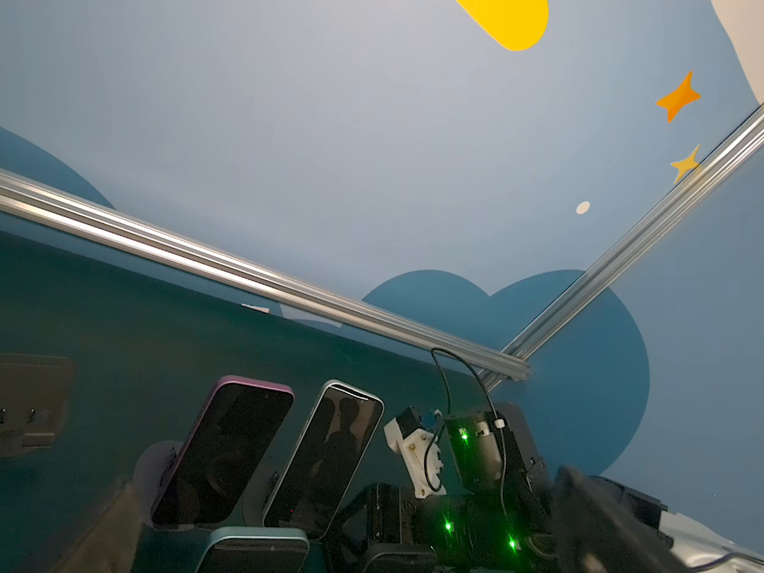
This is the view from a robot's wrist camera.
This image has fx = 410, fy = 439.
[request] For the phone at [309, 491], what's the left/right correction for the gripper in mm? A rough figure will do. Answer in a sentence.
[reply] The horizontal offset in the image from the tool tip to the phone at [309, 491] is 28 millimetres to the left.
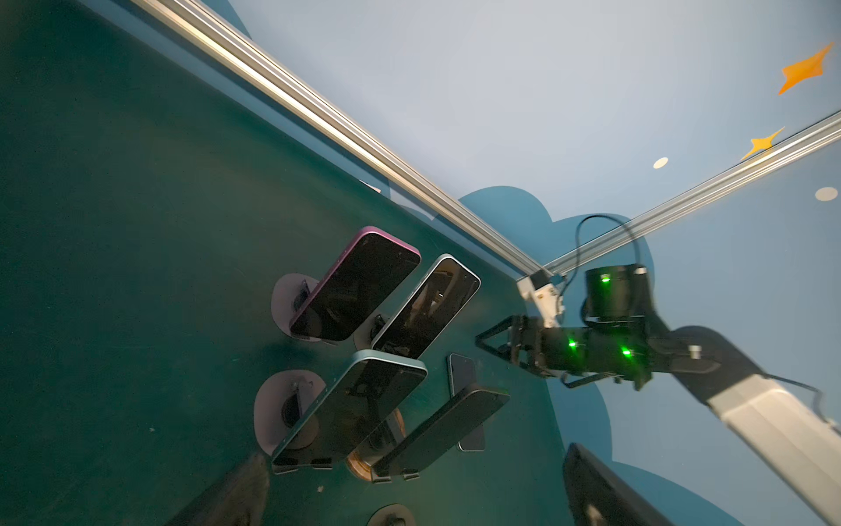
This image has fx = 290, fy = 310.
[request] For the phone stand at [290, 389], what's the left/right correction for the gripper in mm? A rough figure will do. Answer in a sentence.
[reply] The horizontal offset in the image from the tool tip to the phone stand at [290, 389] is 129 millimetres to the left.
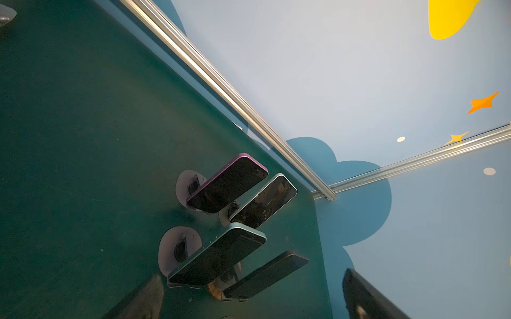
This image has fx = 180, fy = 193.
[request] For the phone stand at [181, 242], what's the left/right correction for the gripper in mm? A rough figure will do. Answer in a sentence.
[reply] The horizontal offset in the image from the tool tip to the phone stand at [181, 242] is 122 millimetres to the left.
